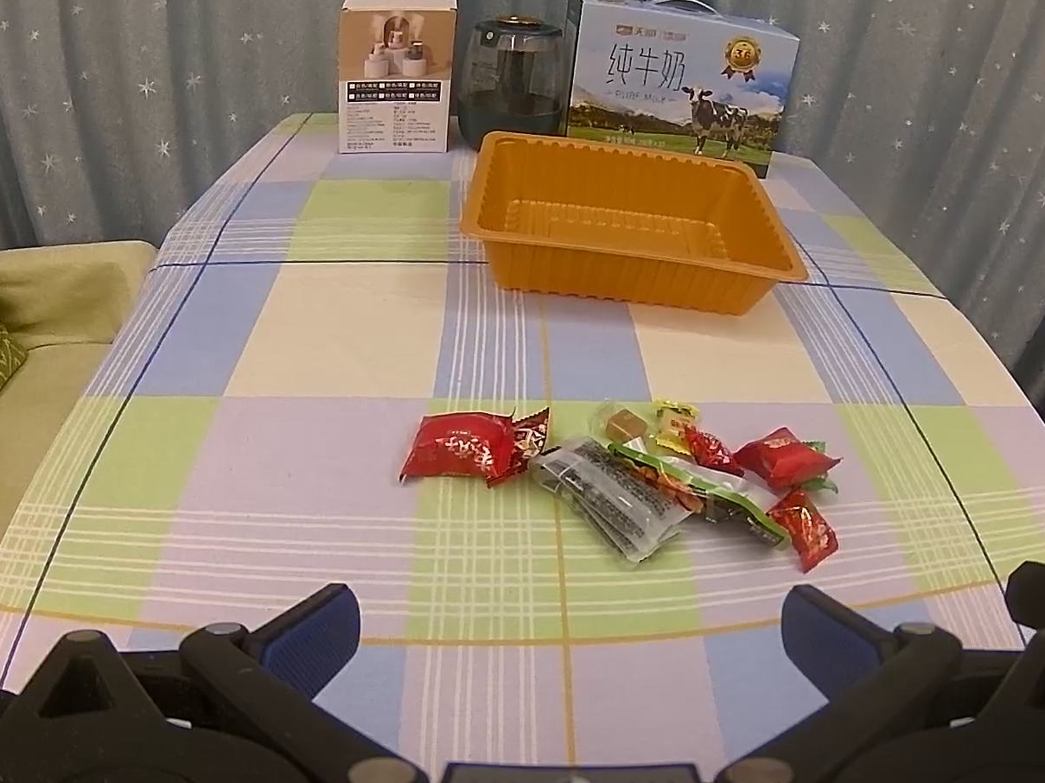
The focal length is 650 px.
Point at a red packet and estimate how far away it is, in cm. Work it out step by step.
Position in the image: (460, 447)
Edge pixels: (412, 445), (515, 447)
Apparent span = sqrt((515 - 412)^2 + (447 - 445)^2) = 103 px
Real span: about 5.8 cm
Depth = focal length * real span / apparent span = 650 * 5.8 / 103 = 36.6 cm
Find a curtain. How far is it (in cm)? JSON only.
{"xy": [157, 17], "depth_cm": 66.8}
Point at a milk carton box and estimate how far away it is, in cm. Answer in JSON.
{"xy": [680, 82], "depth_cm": 69.1}
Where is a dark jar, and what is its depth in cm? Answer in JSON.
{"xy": [513, 82], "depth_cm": 67.6}
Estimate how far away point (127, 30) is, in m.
0.66
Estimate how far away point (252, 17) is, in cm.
72.6
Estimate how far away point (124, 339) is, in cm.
41.8
